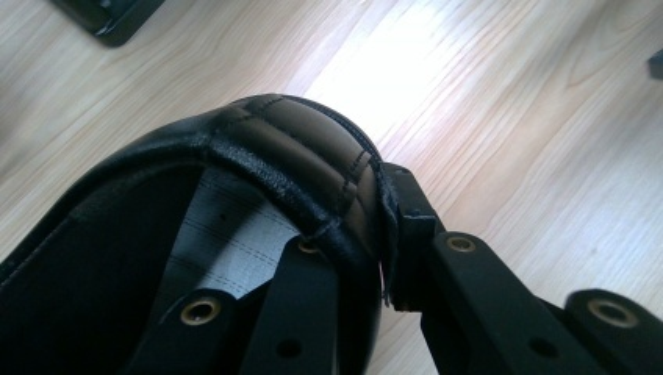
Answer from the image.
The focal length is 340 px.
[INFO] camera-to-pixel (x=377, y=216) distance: 8.7 centimetres
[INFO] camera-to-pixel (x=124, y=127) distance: 20.1 centimetres
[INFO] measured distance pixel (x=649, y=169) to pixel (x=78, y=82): 33.8 centimetres
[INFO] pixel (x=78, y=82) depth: 20.7 centimetres
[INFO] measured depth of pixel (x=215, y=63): 20.6 centimetres
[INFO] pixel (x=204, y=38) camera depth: 20.9 centimetres
